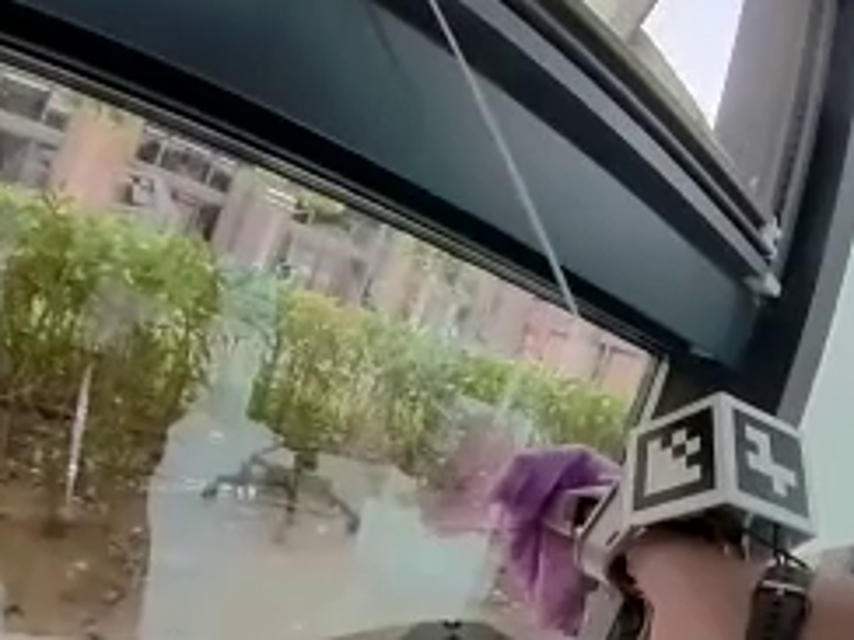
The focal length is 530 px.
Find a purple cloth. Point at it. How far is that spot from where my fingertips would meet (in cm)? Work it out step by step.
Where the fingertips would meet: at (487, 614), depth ≈ 11.0 cm
Purple cloth: at (540, 561), depth ≈ 39.6 cm
Forward = object depth - fingertip depth = 39.6 - 11.0 = 28.6 cm
Right of the fingertips ≈ 6.2 cm
Down from the fingertips ≈ 9.5 cm
Total distance = sqrt(forward^2 + right^2 + down^2) = sqrt(28.6^2 + 6.2^2 + 9.5^2) = 30.8 cm
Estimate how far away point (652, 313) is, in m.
0.342
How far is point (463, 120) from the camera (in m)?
0.229
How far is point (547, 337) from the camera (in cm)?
43.4
